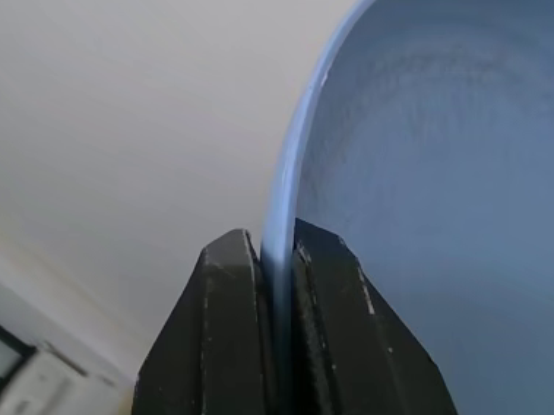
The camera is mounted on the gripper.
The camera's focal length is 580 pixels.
- Camera distance of the blue plate at [475, 225]? Use inches.
- 6.2 inches, roughly.
- From this vantage point, how far off is the point at [193, 114]? Use inches.
- Roughly 34.5 inches.
- Where along the depth axis is the point at [334, 177], counting from the camera? Use inches.
- It's 4.9 inches away.
